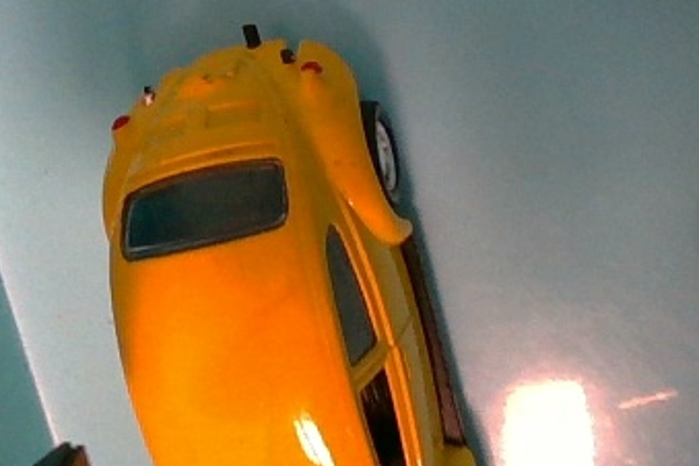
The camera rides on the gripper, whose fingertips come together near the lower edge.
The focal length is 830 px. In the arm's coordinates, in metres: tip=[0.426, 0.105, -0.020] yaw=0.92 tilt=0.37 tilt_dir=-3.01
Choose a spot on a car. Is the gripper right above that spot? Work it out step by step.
Car: pixel (287, 370)
Where the gripper would land: (419, 396)
Error right in the picture: about -0.015 m
Error up in the picture: about 0.007 m
Picture right, in the arm's axes = (cos(yaw), sin(yaw)) = (cos(0.92), sin(0.92)) = (0.606, 0.796)
Picture up, in the arm's axes = (-sin(yaw), cos(yaw)) = (-0.796, 0.606)
Move = error right * picture right + error up * picture up = -0.015 * (0.606, 0.796) + 0.007 * (-0.796, 0.606) = (-0.015, -0.008) m
New position = tip + move = (0.426, 0.105) + (-0.015, -0.008) = (0.411, 0.097) m
Length of the move = sqrt((-0.015)^2 + (-0.008)^2) = 0.017 m
Lined up (within 0.02 m)? 0.017 < 0.02, so yes
